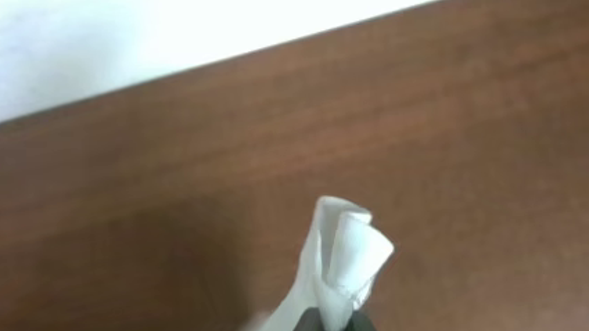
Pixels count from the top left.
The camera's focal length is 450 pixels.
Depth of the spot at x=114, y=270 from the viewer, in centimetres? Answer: Close to 44.8 cm.
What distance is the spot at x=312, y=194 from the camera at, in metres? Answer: Somewhere near 0.430 m.
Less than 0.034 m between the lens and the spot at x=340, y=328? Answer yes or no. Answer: no
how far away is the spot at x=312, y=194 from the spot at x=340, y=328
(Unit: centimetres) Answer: Estimated: 34.7 cm.
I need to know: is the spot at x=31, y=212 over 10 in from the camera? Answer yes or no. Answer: yes
